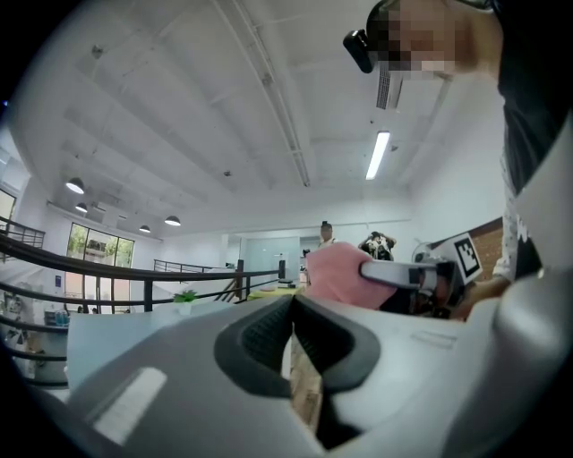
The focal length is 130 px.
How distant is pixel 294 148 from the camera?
2707mm

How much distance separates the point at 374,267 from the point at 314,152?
3.32 metres

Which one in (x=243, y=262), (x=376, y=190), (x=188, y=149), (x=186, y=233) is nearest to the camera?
(x=188, y=149)

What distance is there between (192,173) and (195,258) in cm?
313.2

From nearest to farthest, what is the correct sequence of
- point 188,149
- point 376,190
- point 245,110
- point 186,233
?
point 245,110
point 188,149
point 376,190
point 186,233

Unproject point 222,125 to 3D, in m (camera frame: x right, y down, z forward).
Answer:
(-1.357, -2.095, 2.158)

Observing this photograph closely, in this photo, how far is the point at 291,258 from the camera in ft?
18.39

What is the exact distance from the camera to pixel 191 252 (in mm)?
4684

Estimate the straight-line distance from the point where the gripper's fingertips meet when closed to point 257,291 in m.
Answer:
2.10

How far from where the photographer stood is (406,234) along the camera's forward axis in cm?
304.9

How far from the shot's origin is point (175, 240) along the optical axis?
16.605 ft

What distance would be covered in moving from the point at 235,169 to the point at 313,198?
7.948 feet

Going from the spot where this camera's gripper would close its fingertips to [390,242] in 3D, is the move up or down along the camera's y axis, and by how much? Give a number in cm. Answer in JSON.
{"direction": "down", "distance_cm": 19.9}

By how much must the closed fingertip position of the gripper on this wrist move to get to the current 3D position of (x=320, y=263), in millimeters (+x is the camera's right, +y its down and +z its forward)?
(36, -5, 79)

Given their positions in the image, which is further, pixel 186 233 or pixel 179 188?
pixel 186 233

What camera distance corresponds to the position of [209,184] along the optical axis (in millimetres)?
4099

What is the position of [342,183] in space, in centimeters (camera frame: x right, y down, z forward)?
(155.0, -136.8, 376.4)

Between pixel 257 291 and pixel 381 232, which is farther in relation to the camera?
pixel 381 232

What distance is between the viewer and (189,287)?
7.589 ft

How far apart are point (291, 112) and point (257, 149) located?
1.36 m

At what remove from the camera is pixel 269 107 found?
1.89m

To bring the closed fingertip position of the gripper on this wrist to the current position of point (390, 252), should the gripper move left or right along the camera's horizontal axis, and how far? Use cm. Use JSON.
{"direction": "right", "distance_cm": 184.7}

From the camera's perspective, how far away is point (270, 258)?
5.72 metres

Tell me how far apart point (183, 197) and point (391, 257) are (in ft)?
21.94

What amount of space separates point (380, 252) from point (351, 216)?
1.54 metres

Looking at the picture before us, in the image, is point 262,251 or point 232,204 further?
point 262,251

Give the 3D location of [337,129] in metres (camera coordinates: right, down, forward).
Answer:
(0.933, -1.972, 2.215)
